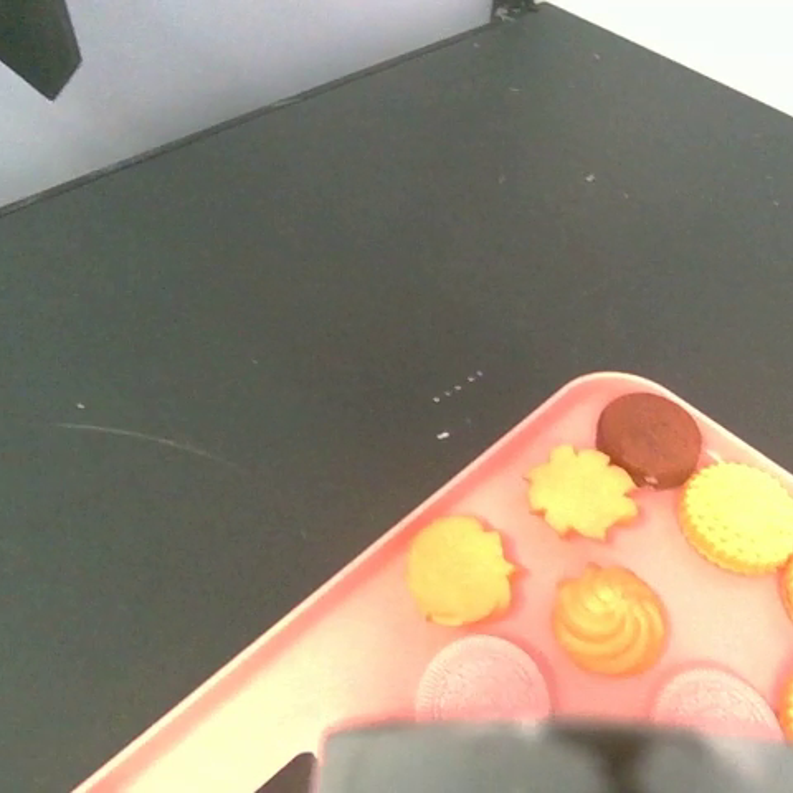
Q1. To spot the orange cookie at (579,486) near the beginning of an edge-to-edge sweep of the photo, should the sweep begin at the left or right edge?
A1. right

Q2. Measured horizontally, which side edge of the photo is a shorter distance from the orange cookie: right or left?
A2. right

